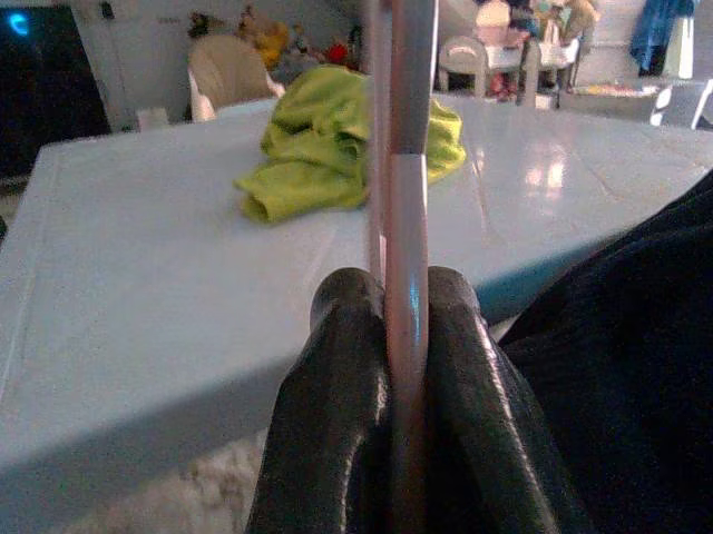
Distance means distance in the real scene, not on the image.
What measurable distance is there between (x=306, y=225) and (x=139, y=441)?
0.699 feet

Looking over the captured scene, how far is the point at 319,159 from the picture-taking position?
16.13 inches

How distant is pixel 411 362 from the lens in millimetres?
65

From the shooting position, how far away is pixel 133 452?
202mm

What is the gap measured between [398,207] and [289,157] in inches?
14.28

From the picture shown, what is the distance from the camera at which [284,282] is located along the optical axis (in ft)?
0.979

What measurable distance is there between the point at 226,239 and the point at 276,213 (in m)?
0.047

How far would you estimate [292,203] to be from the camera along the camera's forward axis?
386 mm

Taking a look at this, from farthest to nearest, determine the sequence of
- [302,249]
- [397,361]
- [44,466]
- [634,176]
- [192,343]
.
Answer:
[634,176], [302,249], [192,343], [44,466], [397,361]

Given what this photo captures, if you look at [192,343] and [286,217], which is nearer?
[192,343]

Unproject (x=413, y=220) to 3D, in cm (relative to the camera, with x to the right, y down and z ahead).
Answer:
(0.8, -0.7, 7.5)

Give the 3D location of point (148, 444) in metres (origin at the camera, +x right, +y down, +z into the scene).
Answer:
(-0.096, 0.081, 0.204)

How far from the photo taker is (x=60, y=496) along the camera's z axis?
0.191m

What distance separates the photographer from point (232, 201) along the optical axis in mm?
445

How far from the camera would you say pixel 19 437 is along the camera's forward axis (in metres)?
0.192

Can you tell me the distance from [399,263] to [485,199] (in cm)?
35.3

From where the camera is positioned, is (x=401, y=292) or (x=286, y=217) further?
(x=286, y=217)

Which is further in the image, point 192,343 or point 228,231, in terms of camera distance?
point 228,231

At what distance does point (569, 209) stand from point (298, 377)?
362mm

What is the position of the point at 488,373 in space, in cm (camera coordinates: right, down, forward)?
(1.7, 1.4, 6.0)

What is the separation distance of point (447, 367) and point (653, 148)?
1.913ft

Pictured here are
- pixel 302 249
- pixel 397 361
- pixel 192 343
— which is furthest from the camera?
pixel 302 249

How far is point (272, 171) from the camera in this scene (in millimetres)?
402
